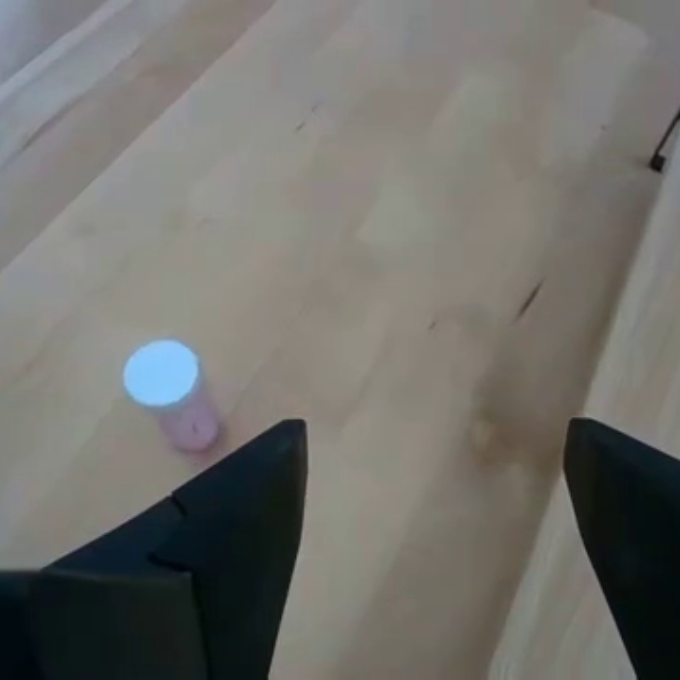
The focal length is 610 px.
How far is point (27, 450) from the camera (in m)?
0.27
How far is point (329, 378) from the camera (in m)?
0.29
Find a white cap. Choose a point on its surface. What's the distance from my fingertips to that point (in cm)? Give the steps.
Where the fingertips would meet: at (434, 453), depth ≈ 11.0 cm
White cap: at (165, 365), depth ≈ 22.3 cm
Forward = object depth - fingertip depth = 22.3 - 11.0 = 11.3 cm
Right of the fingertips ≈ -8.8 cm
Down from the fingertips ≈ -1.2 cm
Straight-line distance = sqrt(forward^2 + right^2 + down^2) = sqrt(11.3^2 + (-8.8)^2 + (-1.2)^2) = 14.4 cm
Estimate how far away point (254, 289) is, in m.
0.31
